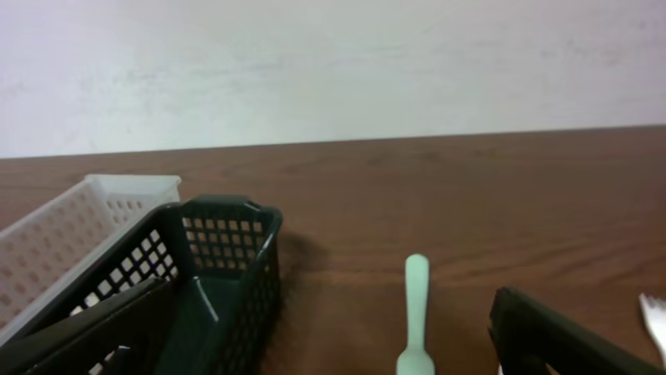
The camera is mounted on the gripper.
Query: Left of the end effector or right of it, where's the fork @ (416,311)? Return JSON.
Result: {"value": "right"}
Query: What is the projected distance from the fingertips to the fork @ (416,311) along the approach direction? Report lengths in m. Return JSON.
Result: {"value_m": 0.147}
